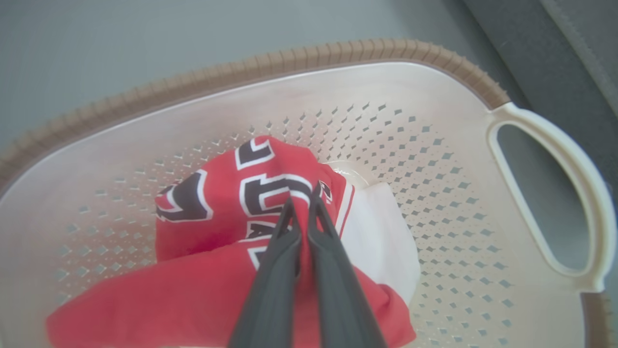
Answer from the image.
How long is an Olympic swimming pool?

50 metres

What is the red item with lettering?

It is a piece of red fabric, probably a garment.

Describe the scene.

A white plastic basket with small holes in its sides sits on a grey surface, holding red fabric with dark and white lettering and a piece of white fabric. The gripper's dark fingers reach in from the bottom of the view, over the red fabric. Part of a dark grey object is visible at the upper right.

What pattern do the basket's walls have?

Rows of small diamond-shaped holes

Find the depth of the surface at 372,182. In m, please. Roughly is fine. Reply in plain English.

0.25 m from the camera.

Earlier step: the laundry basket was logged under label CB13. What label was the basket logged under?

CB13

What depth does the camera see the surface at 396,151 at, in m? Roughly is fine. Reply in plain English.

Depth: 0.20 m.

